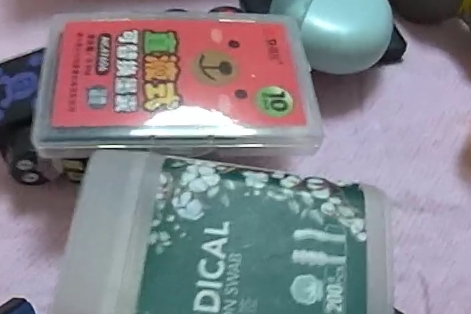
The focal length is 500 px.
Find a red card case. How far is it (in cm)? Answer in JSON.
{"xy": [176, 81], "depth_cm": 15.2}
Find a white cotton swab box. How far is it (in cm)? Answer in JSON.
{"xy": [222, 278], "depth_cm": 11.5}
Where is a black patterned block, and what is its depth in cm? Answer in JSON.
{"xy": [13, 97], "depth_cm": 16.6}
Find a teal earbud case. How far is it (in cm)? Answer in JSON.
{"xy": [337, 23], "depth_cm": 17.9}
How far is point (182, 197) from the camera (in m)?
0.127
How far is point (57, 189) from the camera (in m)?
0.178
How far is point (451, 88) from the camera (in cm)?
20.2
